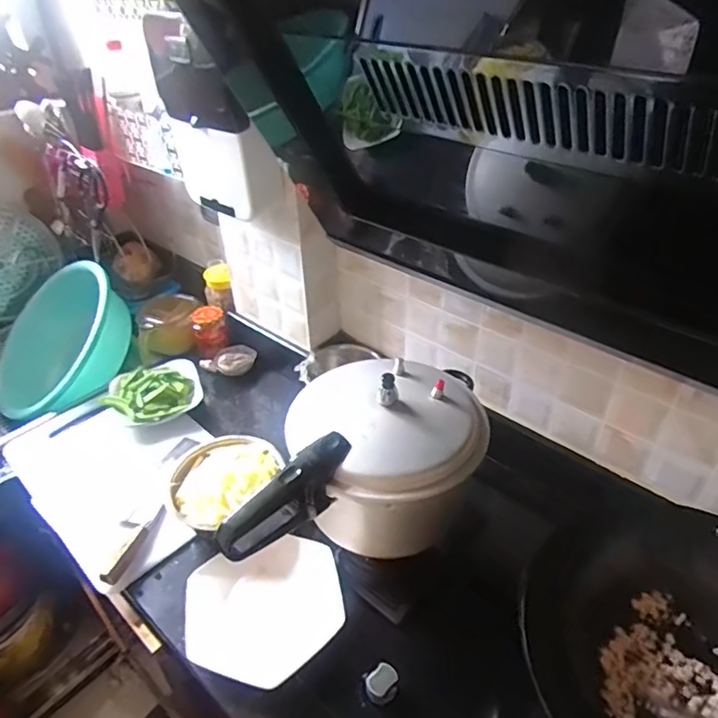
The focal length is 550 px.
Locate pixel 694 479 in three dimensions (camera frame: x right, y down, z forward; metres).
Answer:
(0.463, 0.167, 0.765)

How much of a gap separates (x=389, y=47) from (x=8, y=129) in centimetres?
87.8

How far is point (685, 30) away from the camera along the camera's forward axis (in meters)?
0.824

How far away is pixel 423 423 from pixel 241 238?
0.589 meters

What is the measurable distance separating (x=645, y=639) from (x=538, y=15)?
1093mm

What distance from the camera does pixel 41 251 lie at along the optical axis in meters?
1.342

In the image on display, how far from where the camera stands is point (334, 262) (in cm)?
105.7

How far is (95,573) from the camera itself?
834 mm

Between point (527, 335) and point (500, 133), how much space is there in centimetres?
32.1

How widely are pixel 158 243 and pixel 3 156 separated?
39.2cm

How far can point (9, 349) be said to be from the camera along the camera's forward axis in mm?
1295

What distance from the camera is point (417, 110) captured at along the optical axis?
37.13 inches

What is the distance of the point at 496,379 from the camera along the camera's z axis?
931mm

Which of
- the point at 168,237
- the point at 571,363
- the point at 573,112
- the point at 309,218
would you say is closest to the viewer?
the point at 573,112

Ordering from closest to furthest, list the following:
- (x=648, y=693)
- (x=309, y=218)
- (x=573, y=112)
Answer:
(x=648, y=693)
(x=573, y=112)
(x=309, y=218)

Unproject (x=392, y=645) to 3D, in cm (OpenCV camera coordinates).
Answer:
(4.5, 37.9, 73.3)

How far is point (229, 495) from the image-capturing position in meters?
0.860

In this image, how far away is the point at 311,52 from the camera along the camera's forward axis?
1308 mm

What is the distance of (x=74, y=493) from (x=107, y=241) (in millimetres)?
606

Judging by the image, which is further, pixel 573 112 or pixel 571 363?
pixel 571 363

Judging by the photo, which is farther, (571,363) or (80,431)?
(80,431)

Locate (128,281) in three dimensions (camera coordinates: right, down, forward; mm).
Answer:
(-571, -192, 1374)

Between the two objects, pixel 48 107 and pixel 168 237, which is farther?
pixel 168 237
